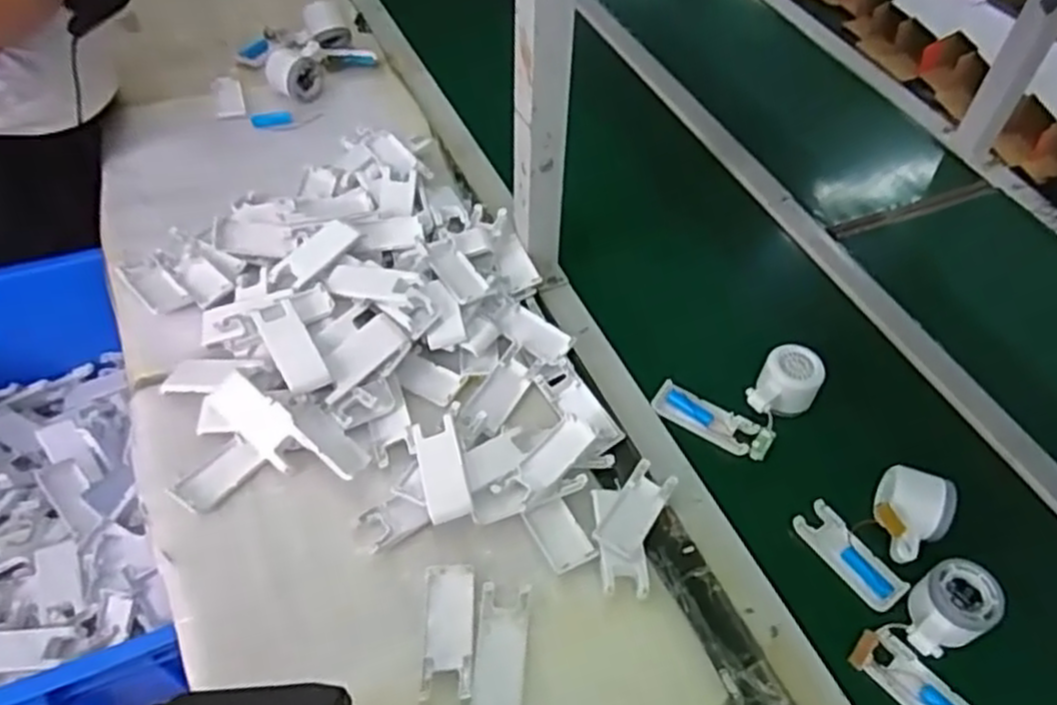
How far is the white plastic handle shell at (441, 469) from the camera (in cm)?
65.8
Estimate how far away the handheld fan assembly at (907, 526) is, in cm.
66.7
